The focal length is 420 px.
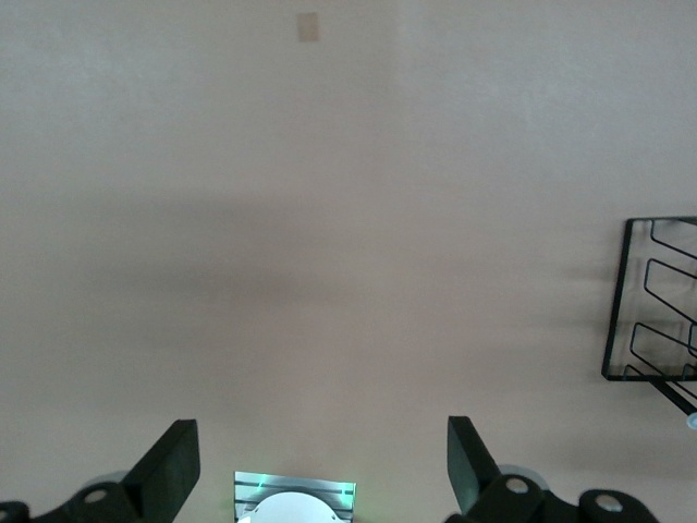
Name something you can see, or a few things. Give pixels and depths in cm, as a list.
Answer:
- holder (626,327): 56.1 cm

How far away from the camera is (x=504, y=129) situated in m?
0.498

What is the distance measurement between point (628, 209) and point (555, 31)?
23.0cm

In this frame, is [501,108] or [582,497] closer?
[582,497]

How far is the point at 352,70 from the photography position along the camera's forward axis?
487 mm

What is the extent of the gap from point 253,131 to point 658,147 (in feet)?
1.589

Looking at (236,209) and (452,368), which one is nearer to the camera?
(236,209)

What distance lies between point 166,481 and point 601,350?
23.76 inches

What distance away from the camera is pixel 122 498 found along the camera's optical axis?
0.335 feet

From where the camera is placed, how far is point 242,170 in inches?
20.79

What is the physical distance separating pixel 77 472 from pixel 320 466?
1.318 ft

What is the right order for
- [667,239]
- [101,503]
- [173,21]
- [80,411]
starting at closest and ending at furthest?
[101,503]
[173,21]
[667,239]
[80,411]

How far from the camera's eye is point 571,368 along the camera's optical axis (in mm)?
585

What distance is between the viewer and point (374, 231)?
543 mm

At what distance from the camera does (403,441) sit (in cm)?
63.5

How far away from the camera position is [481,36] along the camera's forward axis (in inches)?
18.52

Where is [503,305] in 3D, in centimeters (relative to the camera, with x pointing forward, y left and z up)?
(56.3, -20.3, -5.3)

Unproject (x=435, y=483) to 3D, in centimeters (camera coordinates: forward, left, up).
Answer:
(65.4, -13.0, -33.8)
